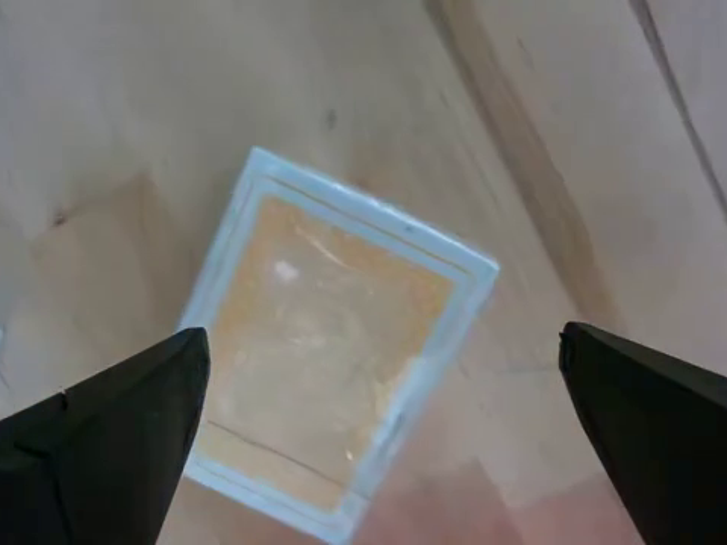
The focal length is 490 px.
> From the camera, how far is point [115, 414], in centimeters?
6.9 cm.
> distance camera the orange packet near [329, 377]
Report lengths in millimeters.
158 mm.
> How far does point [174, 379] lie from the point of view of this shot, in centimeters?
8.7 cm.
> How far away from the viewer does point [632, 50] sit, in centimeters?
13.0 cm.
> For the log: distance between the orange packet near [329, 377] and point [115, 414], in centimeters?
9.3 cm.
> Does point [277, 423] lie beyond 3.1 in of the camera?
Yes.
